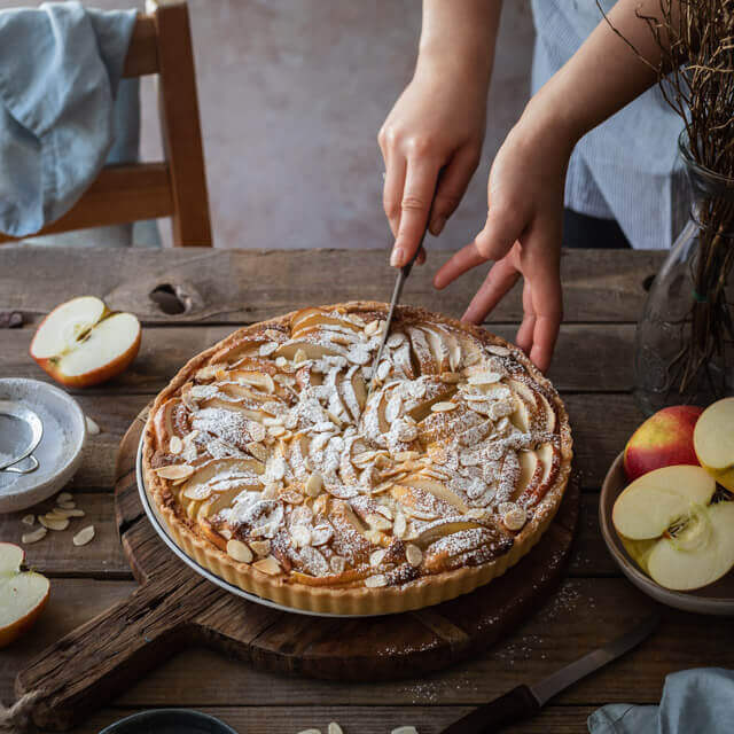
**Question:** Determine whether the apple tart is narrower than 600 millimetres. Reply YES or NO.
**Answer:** YES.

